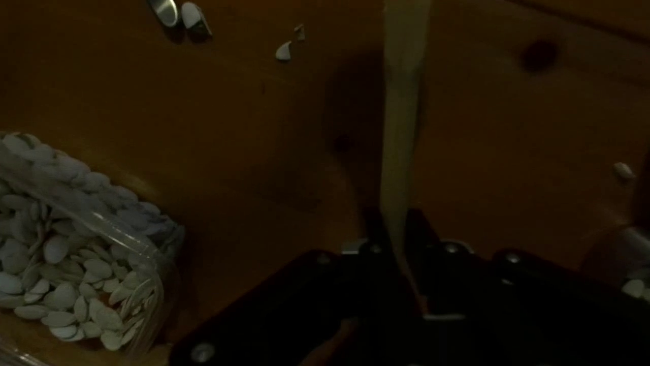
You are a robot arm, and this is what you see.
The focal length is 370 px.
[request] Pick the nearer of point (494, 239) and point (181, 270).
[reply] From the camera's viewpoint, the closer of point (494, 239) and point (181, 270) is point (494, 239).
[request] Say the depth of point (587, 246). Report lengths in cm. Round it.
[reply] The camera is separated from point (587, 246) by 24 cm.
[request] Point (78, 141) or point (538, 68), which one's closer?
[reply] When point (538, 68) and point (78, 141) are compared by distance to the camera, the closer is point (538, 68).
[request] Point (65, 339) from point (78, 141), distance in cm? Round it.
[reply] Measured in 3D, the distance from point (65, 339) to point (78, 141) is 14 cm.
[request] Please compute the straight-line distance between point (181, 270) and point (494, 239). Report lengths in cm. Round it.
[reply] Going straight from point (181, 270) to point (494, 239) covers 22 cm.
